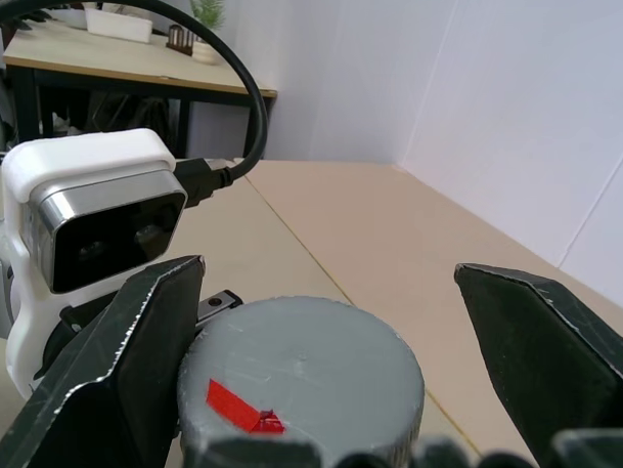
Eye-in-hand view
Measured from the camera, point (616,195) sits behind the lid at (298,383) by 49.7 cm.
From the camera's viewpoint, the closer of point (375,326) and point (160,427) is point (160,427).
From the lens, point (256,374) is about 7.8 cm away.
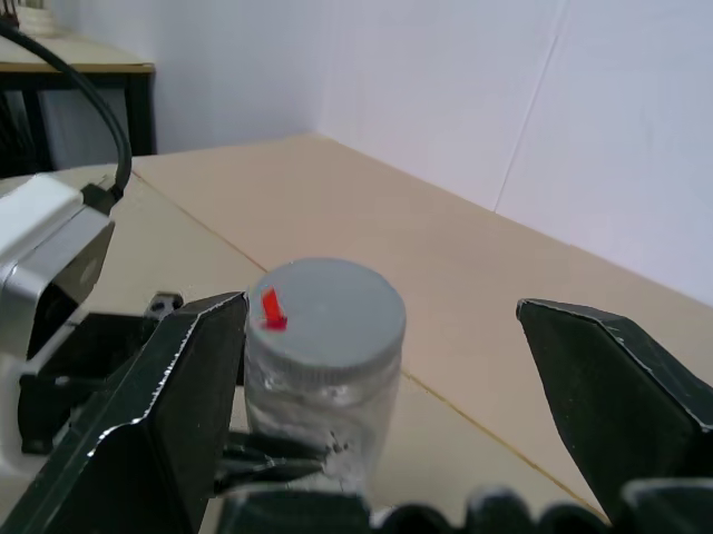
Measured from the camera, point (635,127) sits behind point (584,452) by 48.0 cm.
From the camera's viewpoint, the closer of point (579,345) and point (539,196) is point (579,345).
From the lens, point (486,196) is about 71.2 cm away.
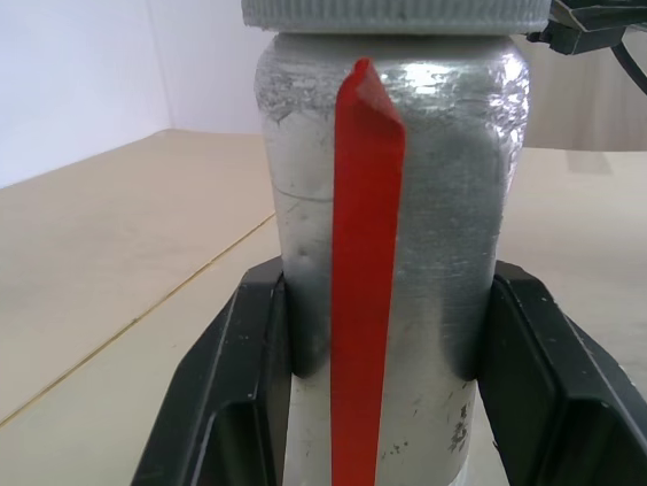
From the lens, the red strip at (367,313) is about 7.2 cm away.
